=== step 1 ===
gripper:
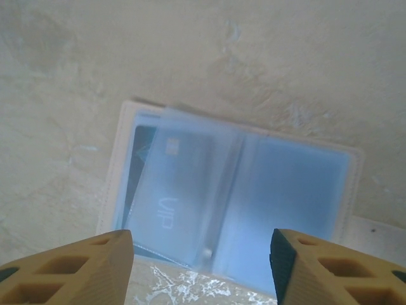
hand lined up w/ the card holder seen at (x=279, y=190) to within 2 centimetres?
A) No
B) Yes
A

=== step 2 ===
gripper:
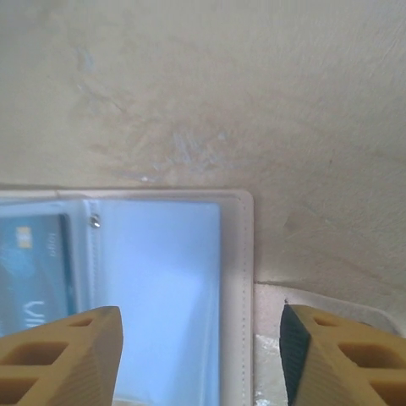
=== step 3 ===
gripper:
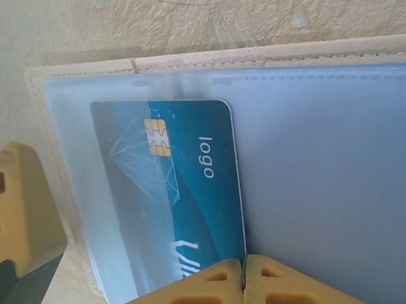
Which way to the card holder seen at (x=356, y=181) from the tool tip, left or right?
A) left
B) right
B

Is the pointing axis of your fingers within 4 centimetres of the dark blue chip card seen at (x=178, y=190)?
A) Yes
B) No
A

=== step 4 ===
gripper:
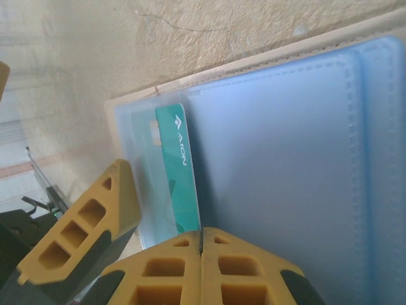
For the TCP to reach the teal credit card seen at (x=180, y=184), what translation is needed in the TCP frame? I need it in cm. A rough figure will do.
1 centimetre left; 1 centimetre up; 2 centimetres forward

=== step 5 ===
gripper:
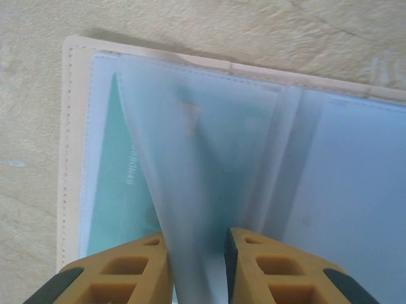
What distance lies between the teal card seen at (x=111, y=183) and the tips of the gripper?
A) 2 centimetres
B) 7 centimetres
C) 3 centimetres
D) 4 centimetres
D

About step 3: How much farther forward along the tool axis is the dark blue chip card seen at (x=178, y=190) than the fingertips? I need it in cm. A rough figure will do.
2 centimetres

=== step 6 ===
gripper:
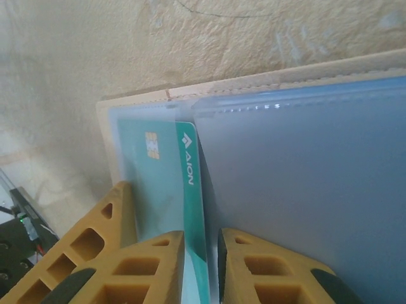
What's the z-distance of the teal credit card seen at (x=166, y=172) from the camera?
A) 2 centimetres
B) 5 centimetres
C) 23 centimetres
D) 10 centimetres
D

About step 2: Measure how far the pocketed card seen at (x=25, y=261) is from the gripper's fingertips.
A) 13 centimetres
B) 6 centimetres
A

